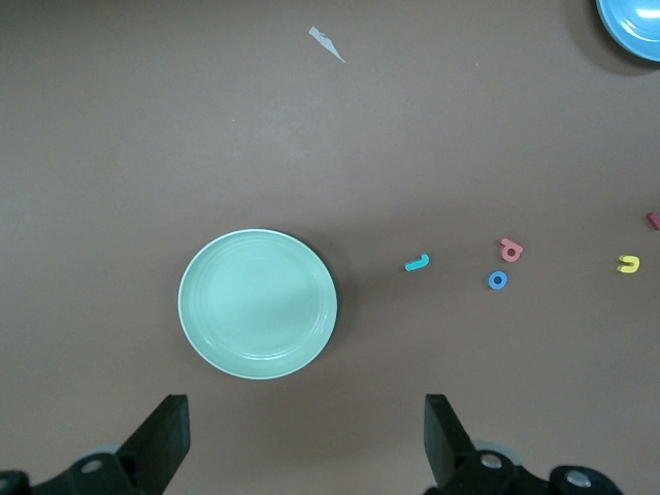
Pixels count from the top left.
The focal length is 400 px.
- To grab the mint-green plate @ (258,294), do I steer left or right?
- Left
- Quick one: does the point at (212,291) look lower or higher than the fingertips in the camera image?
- Higher
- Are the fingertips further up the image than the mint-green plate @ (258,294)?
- No
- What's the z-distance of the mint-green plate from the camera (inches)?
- 20.4 in
